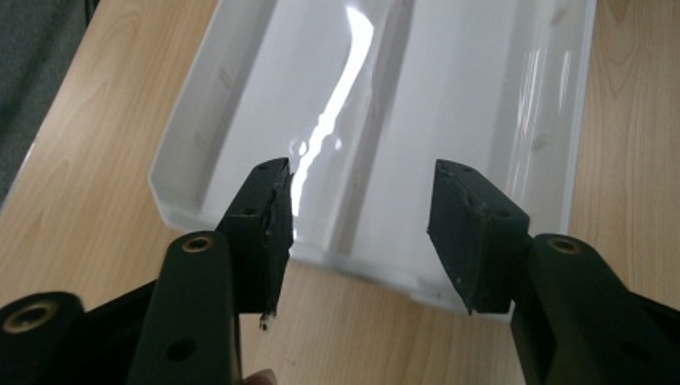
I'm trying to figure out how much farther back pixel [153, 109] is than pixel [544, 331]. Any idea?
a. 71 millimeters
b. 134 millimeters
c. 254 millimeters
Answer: c. 254 millimeters
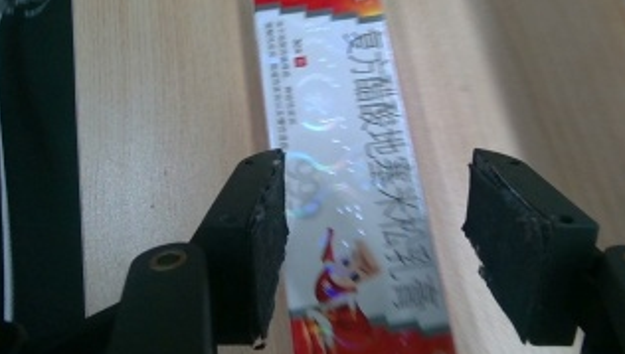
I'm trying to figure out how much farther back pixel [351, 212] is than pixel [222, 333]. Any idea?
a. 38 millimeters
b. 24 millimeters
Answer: a. 38 millimeters
